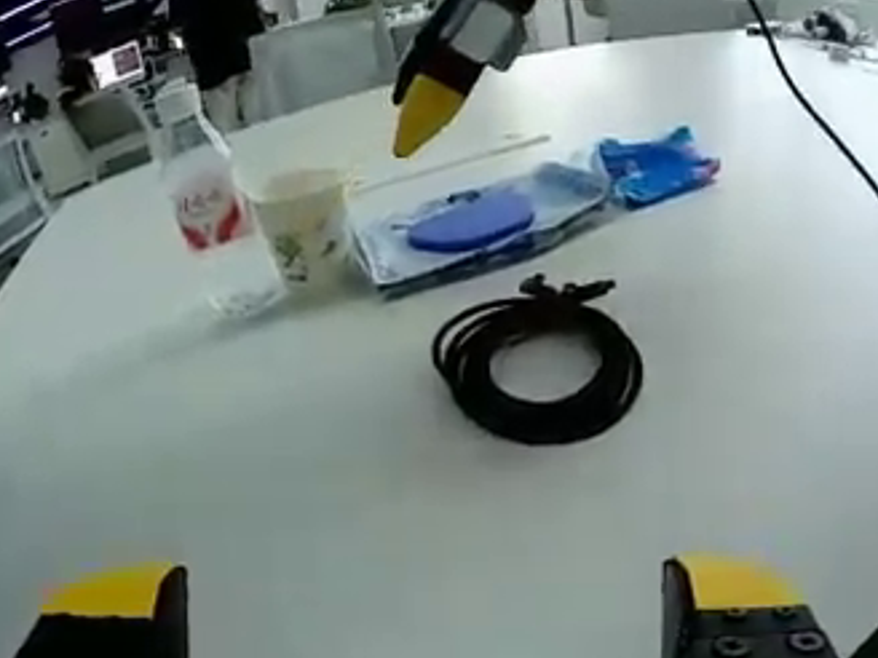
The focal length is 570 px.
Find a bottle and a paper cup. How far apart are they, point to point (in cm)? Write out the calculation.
Bottle: pixel (196, 164), depth ≈ 35.1 cm
Paper cup: pixel (295, 207), depth ≈ 37.4 cm
Difference in the image plane ≈ 7.2 cm
Depth difference = 37.4 - 35.1 = 2.3 cm
Distance = sqrt(difference in the image plane^2 + depth difference^2) = sqrt(7.2^2 + 2.3^2) = 7.6 cm
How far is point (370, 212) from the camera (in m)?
0.539
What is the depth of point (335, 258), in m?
0.409
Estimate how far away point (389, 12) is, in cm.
359.5
